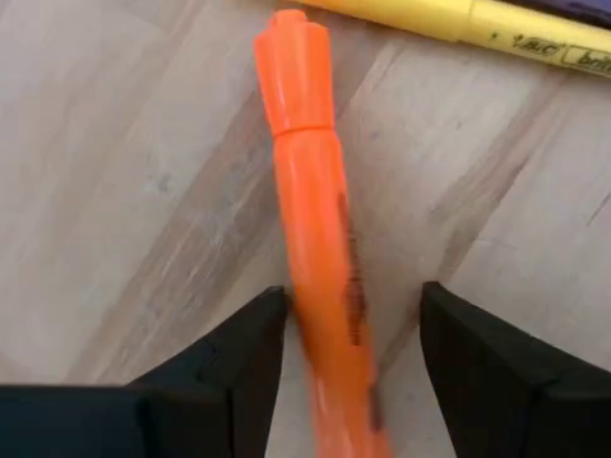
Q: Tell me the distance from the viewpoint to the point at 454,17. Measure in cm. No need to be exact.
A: About 8 cm
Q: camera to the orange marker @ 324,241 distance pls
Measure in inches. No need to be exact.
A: About 3 in
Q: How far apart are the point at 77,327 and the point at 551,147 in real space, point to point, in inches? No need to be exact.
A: About 4 in
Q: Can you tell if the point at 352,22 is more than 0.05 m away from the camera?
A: Yes
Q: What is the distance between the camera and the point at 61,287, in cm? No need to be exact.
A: About 10 cm
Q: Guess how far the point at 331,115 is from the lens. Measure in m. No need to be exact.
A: About 0.09 m
